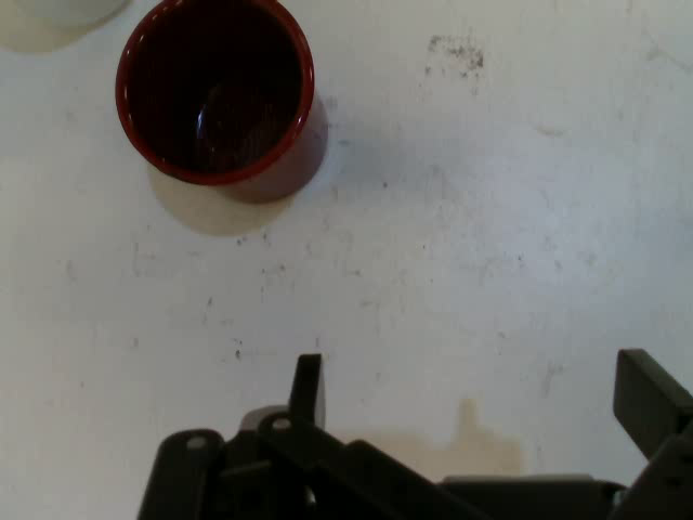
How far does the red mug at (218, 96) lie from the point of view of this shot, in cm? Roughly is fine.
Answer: Looking through the camera, the red mug at (218, 96) is about 41 cm away.
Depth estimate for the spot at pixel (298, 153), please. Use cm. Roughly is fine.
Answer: The depth of the spot at pixel (298, 153) is 36 cm.
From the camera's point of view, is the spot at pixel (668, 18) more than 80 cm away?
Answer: no
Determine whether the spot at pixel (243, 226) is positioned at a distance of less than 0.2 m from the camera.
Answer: no
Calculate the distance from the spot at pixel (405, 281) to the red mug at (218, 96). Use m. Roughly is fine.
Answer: Going straight from the spot at pixel (405, 281) to the red mug at (218, 96) covers 0.16 m.
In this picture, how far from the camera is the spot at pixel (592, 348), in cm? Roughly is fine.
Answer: The camera sees the spot at pixel (592, 348) at a depth of 37 cm.
